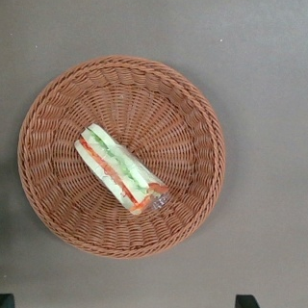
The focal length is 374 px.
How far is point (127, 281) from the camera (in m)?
0.641
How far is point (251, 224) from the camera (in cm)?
61.7
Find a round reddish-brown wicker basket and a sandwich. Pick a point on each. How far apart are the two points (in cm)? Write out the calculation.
Round reddish-brown wicker basket: at (162, 108), depth ≈ 54.7 cm
Sandwich: at (119, 170), depth ≈ 48.8 cm
Difference in the image plane ≈ 10.9 cm
Depth difference = 54.7 - 48.8 = 5.9 cm
Total distance = √(difference in the image plane² + depth difference²) = √(10.9² + 5.9²) = 12.4 cm
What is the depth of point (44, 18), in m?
0.527
